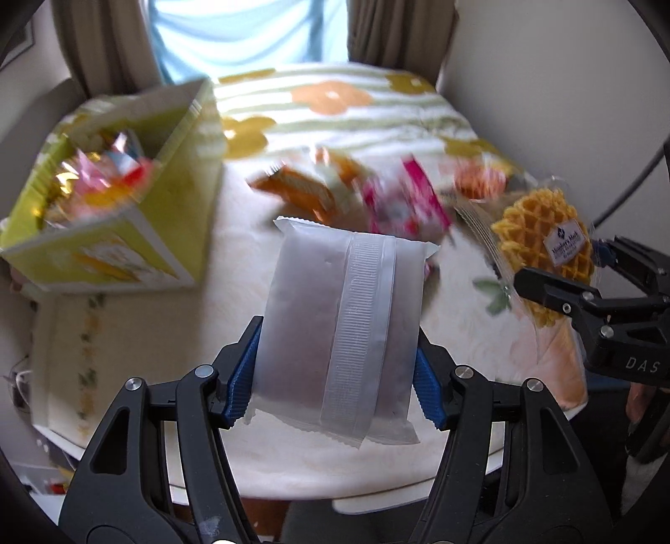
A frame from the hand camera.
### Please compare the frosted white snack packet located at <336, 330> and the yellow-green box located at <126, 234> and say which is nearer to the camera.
frosted white snack packet

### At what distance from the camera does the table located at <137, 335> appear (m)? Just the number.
0.209

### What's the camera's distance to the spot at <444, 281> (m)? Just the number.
0.262

